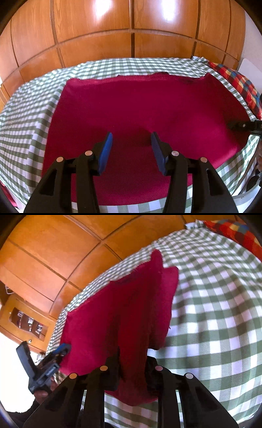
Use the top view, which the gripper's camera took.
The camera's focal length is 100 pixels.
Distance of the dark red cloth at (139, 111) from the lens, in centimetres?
about 16.5 cm
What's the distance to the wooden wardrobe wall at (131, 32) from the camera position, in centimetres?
about 37.6 cm
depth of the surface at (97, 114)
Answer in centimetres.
about 16.3 cm
